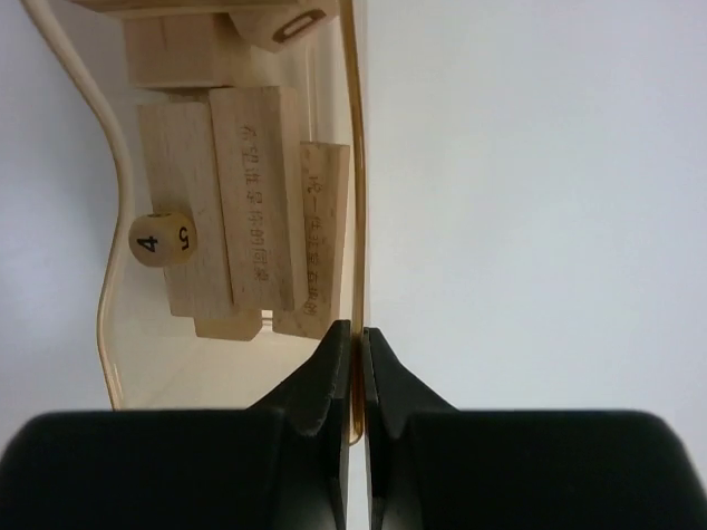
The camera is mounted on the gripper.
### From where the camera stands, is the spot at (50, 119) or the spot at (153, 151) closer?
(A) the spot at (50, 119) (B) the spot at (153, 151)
(B) the spot at (153, 151)

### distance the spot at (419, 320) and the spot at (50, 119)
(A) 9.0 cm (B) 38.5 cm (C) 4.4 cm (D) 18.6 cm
(D) 18.6 cm

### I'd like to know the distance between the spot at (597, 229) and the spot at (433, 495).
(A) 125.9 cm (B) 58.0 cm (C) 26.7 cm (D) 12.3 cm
(C) 26.7 cm

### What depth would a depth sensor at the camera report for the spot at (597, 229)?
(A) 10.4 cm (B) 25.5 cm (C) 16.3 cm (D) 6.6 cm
(B) 25.5 cm

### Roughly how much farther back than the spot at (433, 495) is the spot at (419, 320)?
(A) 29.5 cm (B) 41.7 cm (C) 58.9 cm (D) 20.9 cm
(D) 20.9 cm

